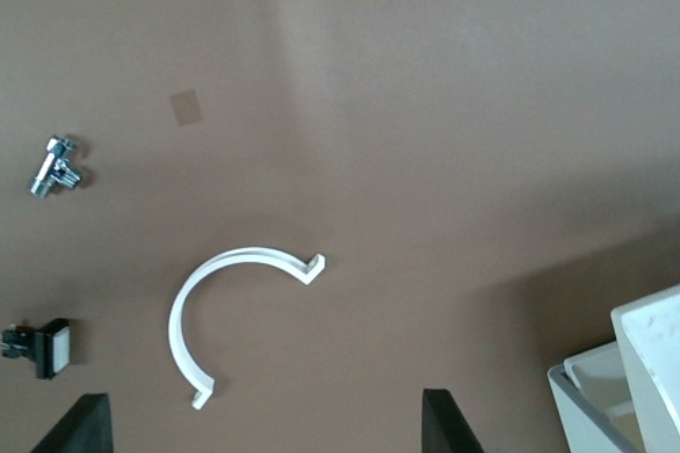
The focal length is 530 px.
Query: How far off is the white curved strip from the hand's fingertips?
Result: about 341 mm
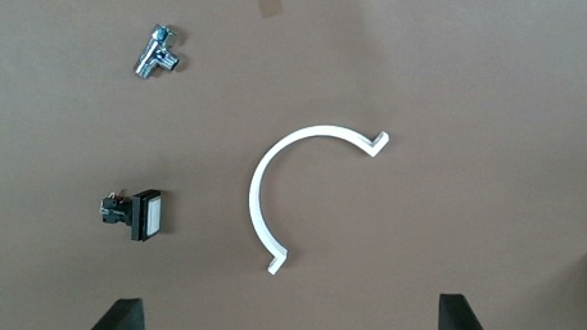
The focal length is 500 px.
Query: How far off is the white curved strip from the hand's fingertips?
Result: about 383 mm
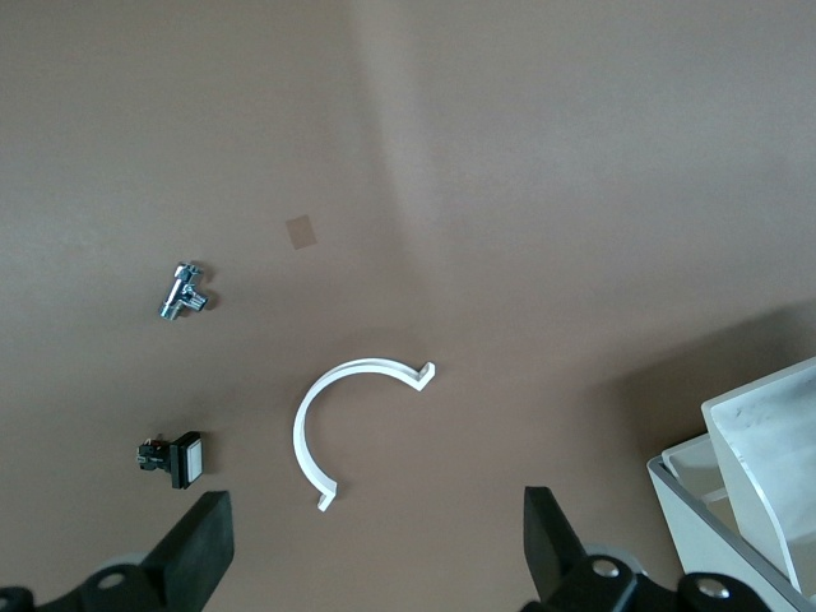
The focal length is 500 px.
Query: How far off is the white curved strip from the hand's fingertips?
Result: about 352 mm
